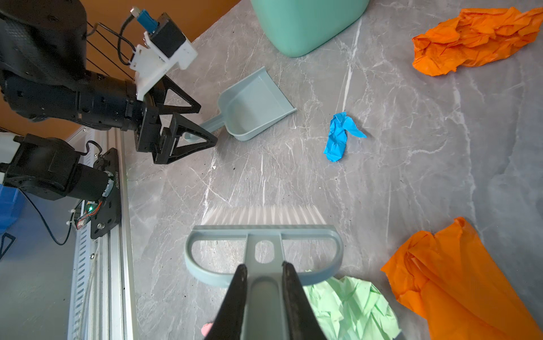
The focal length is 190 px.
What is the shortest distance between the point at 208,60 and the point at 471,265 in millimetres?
550

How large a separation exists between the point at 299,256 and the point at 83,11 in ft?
1.05

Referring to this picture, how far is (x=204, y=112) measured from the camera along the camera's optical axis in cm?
40.3

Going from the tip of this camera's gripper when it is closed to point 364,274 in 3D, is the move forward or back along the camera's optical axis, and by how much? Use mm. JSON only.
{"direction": "forward", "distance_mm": 109}

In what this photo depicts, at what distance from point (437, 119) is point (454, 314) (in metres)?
0.19

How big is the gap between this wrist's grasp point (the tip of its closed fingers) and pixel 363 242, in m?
0.17

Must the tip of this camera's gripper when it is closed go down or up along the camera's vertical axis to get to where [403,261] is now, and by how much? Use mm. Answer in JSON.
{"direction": "down", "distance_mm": 38}

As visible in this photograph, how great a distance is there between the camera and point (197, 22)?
21.42 inches

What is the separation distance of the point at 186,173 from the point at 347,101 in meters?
0.30

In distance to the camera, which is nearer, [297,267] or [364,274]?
[364,274]

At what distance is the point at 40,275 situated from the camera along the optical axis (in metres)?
0.41

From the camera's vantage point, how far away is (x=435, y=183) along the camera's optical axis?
0.685 feet

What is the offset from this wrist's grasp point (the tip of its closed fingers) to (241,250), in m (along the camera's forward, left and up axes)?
(0.168, 0.032, -0.061)

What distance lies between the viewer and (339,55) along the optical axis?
32.5cm

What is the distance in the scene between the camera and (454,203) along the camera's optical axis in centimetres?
19.7

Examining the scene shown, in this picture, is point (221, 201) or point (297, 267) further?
point (221, 201)

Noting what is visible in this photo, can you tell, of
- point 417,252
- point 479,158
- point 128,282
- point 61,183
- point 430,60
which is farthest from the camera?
point 61,183

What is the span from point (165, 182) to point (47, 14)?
0.26 m

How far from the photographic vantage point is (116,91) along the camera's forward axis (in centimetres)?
23.0

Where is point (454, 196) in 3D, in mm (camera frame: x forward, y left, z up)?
(199, -198, -32)

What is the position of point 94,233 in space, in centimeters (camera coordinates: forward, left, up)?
(37.9, 33.8, -13.0)

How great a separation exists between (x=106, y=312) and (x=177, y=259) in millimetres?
147

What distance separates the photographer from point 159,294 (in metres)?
0.28

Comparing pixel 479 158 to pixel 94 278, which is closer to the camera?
pixel 479 158

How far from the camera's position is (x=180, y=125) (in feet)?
0.80

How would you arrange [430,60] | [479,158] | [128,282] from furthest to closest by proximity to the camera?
[128,282]
[430,60]
[479,158]

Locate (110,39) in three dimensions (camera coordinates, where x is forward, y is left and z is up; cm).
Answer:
(49.8, 40.3, 30.4)
